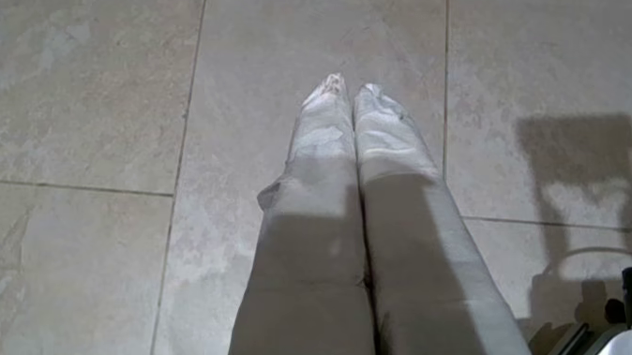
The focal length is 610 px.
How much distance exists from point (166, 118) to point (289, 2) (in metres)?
0.232

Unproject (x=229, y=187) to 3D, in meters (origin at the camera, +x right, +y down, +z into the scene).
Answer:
(-0.111, 0.011, 0.765)

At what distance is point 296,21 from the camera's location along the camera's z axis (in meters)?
0.821

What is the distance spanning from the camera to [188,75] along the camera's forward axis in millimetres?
802

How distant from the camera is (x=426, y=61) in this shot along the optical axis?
0.806 m

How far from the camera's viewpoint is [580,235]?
0.747 meters

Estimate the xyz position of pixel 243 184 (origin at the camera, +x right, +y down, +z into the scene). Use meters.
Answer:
(-0.093, 0.007, 0.766)

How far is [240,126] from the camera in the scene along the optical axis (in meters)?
0.785

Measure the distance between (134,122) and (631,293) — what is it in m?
0.591

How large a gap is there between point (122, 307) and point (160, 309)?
0.047 metres

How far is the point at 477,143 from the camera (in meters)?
0.777

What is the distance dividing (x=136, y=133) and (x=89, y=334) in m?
0.254

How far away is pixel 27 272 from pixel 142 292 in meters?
0.147

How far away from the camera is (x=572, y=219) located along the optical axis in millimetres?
752

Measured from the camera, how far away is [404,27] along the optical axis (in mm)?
818

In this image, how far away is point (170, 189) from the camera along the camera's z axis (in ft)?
2.510

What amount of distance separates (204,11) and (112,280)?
377mm

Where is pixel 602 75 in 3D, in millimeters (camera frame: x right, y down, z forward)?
(371, -134, 798)
